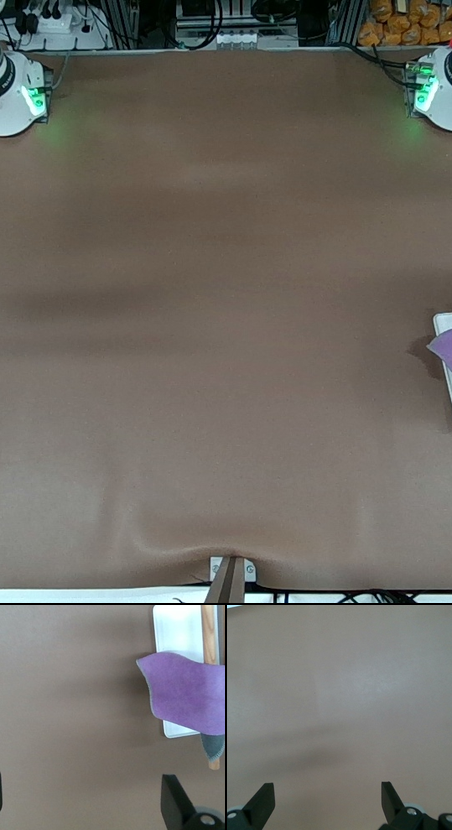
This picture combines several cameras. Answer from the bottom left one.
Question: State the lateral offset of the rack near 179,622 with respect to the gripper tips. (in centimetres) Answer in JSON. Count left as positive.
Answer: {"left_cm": -14.3}

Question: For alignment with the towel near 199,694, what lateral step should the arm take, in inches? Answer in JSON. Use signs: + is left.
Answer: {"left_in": -5.6}

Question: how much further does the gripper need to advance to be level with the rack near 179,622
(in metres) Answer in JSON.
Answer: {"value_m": 0.304}

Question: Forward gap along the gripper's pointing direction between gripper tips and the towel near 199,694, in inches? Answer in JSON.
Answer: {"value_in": 7.9}

